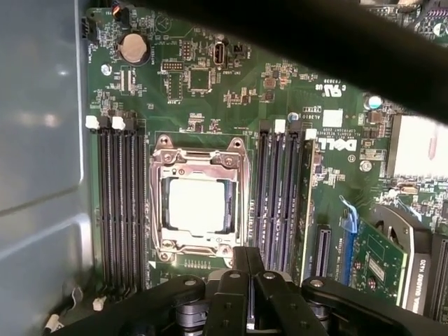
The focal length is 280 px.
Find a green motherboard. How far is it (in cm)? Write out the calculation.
Position in the image: (281, 146)
Edges: (91, 150), (418, 157)
Apparent span = √((418 − 91)² + (157 − 150)²) = 327 px
Actual span ≈ 23.7 cm
Depth = focal length × actual span / apparent span = 280 × 23.7 / 327 = 20.3 cm
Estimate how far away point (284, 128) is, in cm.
18.1
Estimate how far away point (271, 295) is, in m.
0.096
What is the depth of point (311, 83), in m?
0.192
